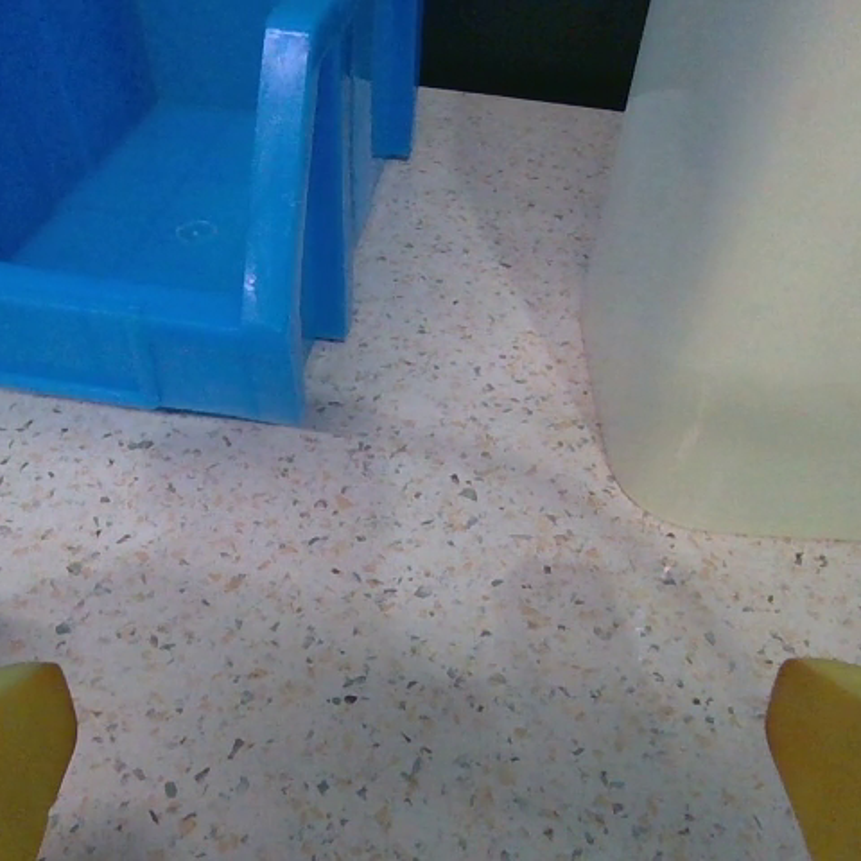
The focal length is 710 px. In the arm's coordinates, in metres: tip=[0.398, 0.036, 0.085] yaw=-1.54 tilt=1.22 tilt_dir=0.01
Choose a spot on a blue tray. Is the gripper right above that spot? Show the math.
Blue tray: at (101, 198)
Going straight down, the gripper lands at: (399, 843)
Gap right in the picture ≈ -0.131 m
Gap up in the picture ≈ 0.244 m
Picture right, in the arm's axes = (cos(yaw), sin(yaw)) = (cos(-1.54), sin(-1.54)) = (0.031, -1.000)
Picture up, in the arm's axes = (-sin(yaw), cos(yaw)) = (1.000, 0.031)
Move = gap right · picture right + gap up · picture up = -0.131 · (0.031, -1.000) + 0.244 · (1.000, 0.031) = (0.240, 0.139) m
Target = tip + move = (0.398, 0.036) + (0.240, 0.139) = (0.638, 0.175) m
Distance to move = √(0.240² + 0.139²) = 0.277 m
Lined up (within 0.02 m)? 0.277 ≥ 0.02, so no
